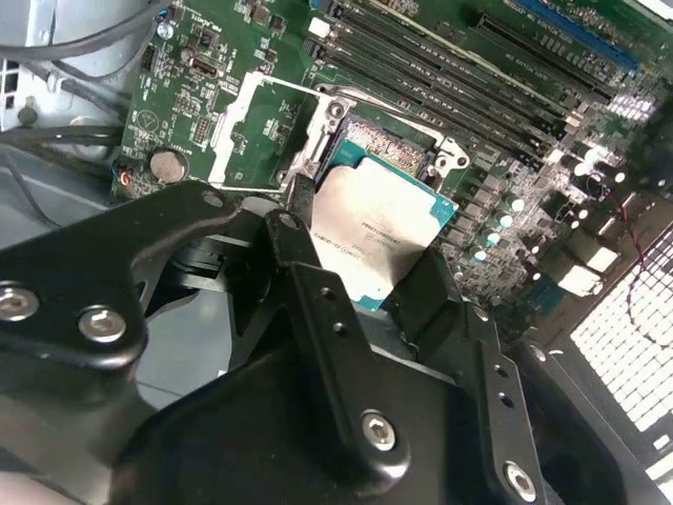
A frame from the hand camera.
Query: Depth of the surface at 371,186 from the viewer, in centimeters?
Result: 13.3 cm
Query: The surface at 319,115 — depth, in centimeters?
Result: 23.2 cm
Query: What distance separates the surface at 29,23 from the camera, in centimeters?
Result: 14.7 cm
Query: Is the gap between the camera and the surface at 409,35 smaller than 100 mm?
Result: no
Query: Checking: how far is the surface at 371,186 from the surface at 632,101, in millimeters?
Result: 204 mm
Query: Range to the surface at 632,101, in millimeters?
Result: 239 mm
